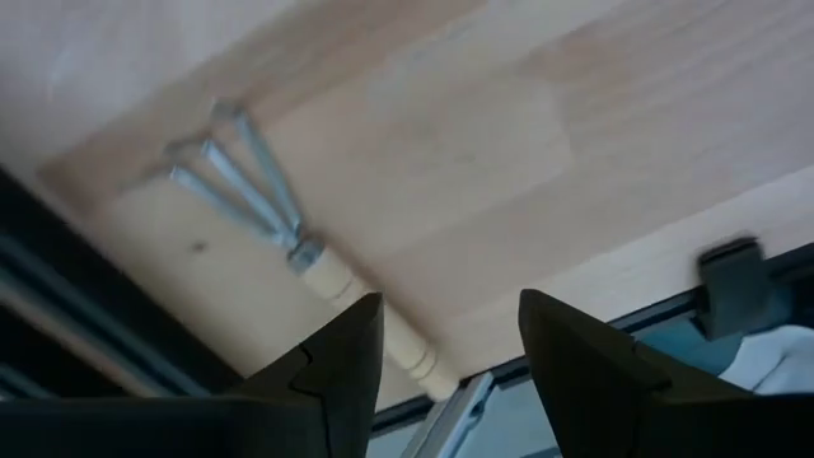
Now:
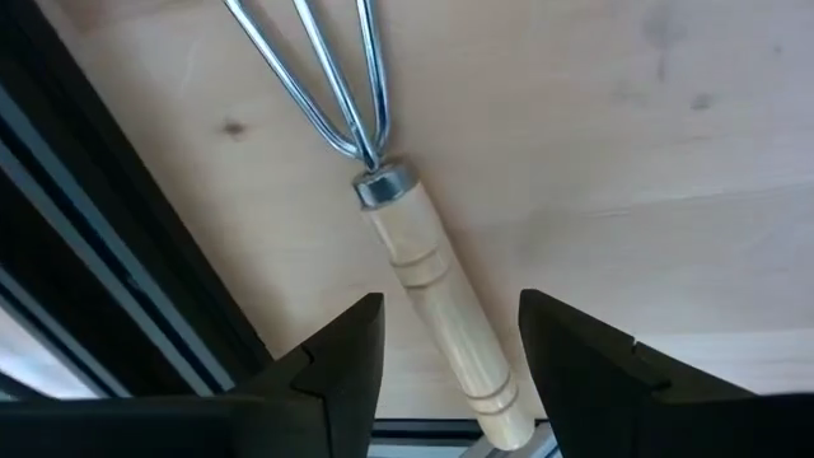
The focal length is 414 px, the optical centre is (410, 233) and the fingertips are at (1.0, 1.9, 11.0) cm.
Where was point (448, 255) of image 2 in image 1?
[360, 283]
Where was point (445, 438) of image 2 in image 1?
[413, 416]
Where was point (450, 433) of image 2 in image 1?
[414, 410]
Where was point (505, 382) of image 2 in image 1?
[425, 352]
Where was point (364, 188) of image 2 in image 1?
[295, 259]
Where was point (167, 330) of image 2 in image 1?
[181, 394]
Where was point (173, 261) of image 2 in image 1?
[178, 346]
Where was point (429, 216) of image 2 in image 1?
[340, 264]
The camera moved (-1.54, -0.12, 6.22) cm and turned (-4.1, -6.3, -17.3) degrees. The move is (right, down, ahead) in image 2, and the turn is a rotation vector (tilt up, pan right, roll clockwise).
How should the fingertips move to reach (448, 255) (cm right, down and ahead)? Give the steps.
Same point in image 1: (360, 283)
Lens distortion: small
Without the rotation = (360, 283) rotated by (4.1, 6.3, 17.3) degrees = (397, 243)
Shift in x = 397 − 448 = -51 px
Pixels from centre = 397 − 410 = -13 px
Depth = (focal length × move right − pixels from centre × move ahead) / shift = (414 × (-1.54) − (-13) × 6.22) / (-51) = (-637.56 − (-80.86)) / (-51) = -556.7 / (-51) = 10.9 cm
Right of the camera = (x − centre x) × depth / focal length = (448 − 410) × 10.9 / 414 = 1.0 cm
Down from the camera = (y − centre y) × depth / focal length = (255 − 233) × 10.9 / 414 = 0.6 cm
From the fingertips = (right, down, depth) − fingertips = (1.0, 0.6, 10.9) − (1.0, 1.9, 11.0) = (0.0, -1.3, -0.1) cm
Would the fingertips close on that exact spot? maybe
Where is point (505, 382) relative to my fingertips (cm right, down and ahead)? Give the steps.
Same point in image 1: (425, 352)
Lens distortion: small
Without the rotation = (425, 352) rotated by (4.1, 6.3, 17.3) degrees = (438, 327)
Shift in x = 438 − 505 = -67 px
Pixels from centre = 438 − 410 = 28 px
Depth = (focal length × move right − pixels from centre × move ahead) / shift = (414 × (-1.54) − 28 × 6.22) / (-67) = (-637.56 − 174.16) / (-67) = -811.72 / (-67) = 12.1 cm
Right of the camera = (x − centre x) × depth / focal length = (505 − 410) × 12.1 / 414 = 2.8 cm
Down from the camera = (y − centre y) × depth / focal length = (382 − 233) × 12.1 / 414 = 4.4 cm
From the fingertips = (right, down, depth) − fingertips = (2.8, 4.4, 12.1) − (1.0, 1.9, 11.0) = (1.8, 2.5, 1.1) cm
Would the fingertips close on that exact spot? no
